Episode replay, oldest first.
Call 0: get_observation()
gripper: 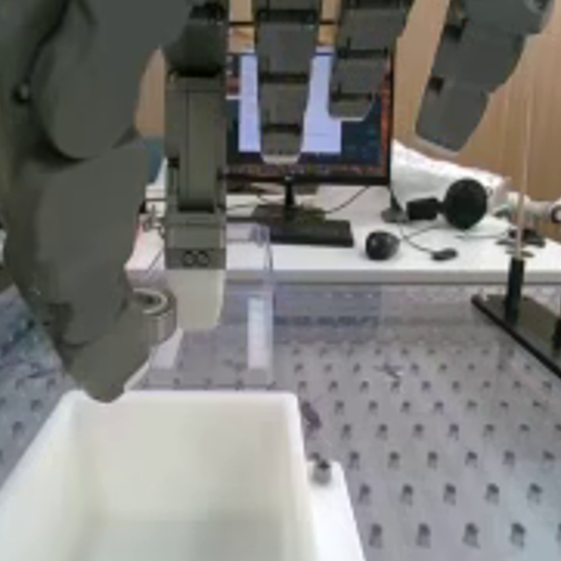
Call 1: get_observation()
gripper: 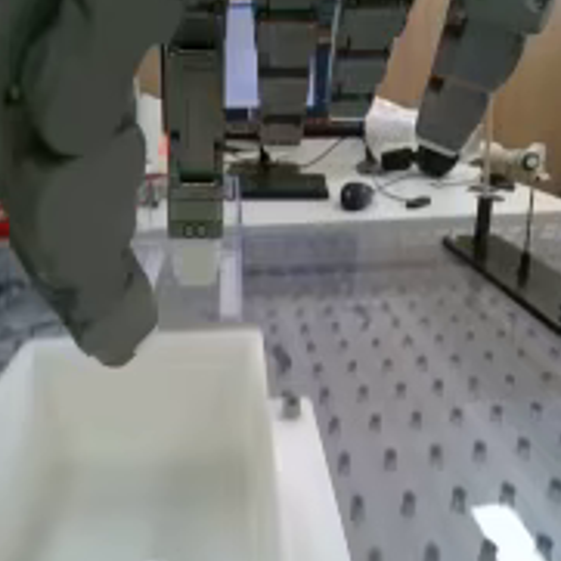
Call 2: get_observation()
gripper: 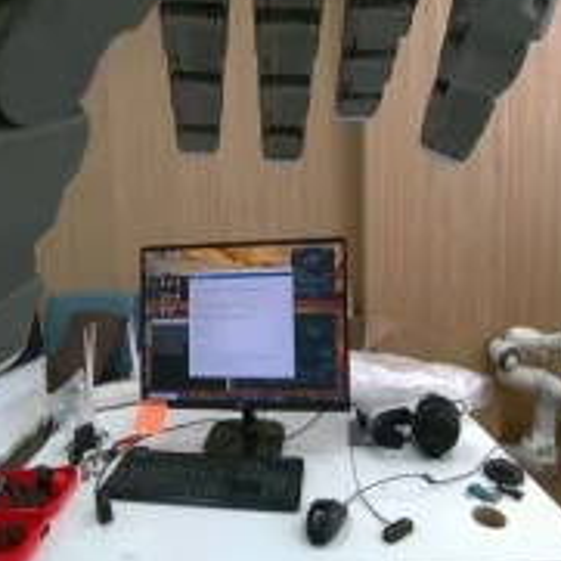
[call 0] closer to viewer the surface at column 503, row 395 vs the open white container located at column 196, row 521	The open white container located at column 196, row 521
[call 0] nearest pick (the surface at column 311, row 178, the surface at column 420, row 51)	The surface at column 311, row 178
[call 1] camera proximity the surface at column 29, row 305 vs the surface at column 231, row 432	The surface at column 231, row 432
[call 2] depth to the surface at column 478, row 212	98.8 inches
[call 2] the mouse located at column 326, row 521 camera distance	30.6 inches
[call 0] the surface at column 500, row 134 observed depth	104.9 inches
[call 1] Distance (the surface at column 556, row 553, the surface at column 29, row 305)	15.2 inches
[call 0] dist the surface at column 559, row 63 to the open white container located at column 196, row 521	127.3 inches
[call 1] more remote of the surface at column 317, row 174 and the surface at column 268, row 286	The surface at column 317, row 174
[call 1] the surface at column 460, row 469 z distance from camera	8.5 inches
